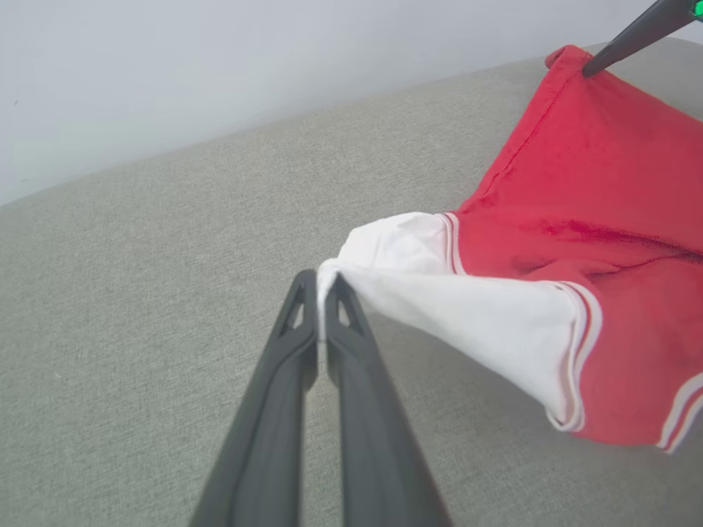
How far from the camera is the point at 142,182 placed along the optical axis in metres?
0.37

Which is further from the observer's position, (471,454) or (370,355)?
(471,454)

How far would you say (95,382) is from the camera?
0.752 ft

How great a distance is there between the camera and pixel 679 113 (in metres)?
0.32

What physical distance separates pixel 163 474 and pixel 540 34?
86.0 cm

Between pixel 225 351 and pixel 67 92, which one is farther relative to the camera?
pixel 67 92

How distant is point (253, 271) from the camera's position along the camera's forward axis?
0.899 ft

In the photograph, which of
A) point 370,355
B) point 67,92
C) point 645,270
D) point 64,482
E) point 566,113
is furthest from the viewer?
point 67,92

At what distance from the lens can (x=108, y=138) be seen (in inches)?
20.25

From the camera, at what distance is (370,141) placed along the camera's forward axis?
1.230 feet

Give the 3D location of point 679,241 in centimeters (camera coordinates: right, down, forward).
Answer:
(22.8, -1.5, 24.7)

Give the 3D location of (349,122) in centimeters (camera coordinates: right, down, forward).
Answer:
(-0.2, -16.4, 41.2)

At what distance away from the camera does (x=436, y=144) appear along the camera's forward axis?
0.36 m

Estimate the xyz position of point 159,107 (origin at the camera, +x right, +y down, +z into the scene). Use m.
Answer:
(-0.285, -0.231, 0.510)

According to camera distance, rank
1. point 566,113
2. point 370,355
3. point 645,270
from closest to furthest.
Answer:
point 370,355
point 645,270
point 566,113

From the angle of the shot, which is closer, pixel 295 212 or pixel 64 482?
pixel 64 482

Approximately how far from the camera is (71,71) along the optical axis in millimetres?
436

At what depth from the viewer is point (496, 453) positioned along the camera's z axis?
0.20m

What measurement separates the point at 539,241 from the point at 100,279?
0.33m

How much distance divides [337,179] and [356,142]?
0.225 ft

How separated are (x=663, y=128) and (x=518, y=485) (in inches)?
12.69

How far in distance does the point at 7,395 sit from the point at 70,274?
101mm

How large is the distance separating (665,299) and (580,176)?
4.24 inches
